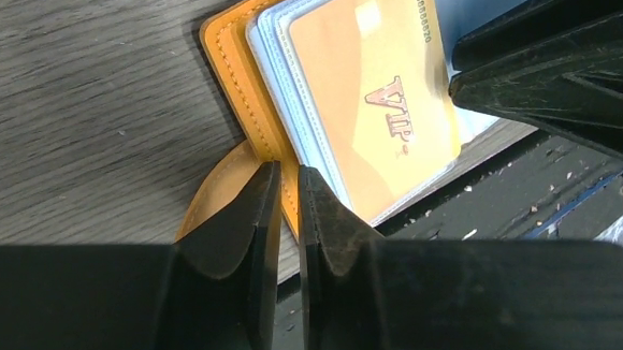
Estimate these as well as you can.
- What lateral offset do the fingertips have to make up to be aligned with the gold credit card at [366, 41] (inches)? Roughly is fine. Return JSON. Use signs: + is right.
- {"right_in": 1}
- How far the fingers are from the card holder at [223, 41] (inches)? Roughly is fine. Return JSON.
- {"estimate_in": 2}
